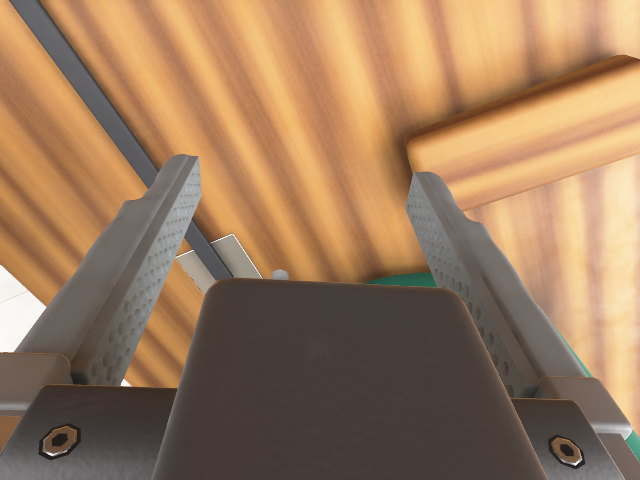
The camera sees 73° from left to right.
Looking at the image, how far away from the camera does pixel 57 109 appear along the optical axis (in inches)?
10.63

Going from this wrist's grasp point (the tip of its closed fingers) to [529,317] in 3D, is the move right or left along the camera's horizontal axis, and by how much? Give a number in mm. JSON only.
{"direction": "right", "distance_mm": 53}

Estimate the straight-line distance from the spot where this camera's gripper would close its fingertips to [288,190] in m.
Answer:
0.140

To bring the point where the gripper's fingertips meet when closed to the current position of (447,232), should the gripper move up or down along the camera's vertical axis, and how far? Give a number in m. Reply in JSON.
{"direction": "down", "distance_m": 0.020}

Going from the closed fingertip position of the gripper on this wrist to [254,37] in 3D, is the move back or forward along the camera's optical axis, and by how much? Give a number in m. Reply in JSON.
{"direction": "forward", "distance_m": 0.083}

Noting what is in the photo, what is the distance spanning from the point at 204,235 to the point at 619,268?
33.4cm

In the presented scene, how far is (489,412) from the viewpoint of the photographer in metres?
0.038

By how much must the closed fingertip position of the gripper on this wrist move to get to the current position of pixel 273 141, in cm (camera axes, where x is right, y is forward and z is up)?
(-2.6, 11.8, 4.3)

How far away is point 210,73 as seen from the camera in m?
0.261

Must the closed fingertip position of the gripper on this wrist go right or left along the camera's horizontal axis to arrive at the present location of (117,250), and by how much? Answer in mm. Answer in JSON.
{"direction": "left", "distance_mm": 44}

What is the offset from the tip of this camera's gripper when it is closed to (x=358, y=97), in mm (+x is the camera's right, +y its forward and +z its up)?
(29, 104, 68)

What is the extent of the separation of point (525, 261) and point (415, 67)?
0.183 meters

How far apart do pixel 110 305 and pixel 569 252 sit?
0.350 meters

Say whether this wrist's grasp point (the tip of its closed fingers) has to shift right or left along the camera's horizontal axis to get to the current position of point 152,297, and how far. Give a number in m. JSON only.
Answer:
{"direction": "left", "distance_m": 0.039}

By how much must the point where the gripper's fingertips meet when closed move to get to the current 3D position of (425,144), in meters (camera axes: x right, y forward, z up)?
(0.069, 0.094, 0.036)

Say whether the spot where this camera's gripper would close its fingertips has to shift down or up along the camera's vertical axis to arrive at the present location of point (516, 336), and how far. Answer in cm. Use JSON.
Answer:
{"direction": "down", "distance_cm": 4.3}

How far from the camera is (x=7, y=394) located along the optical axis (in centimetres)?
6.7

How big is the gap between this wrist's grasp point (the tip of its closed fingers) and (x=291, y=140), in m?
0.127

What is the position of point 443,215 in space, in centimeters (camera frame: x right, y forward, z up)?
(3.9, 13.7, 0.8)

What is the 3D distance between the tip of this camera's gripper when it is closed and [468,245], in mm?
70
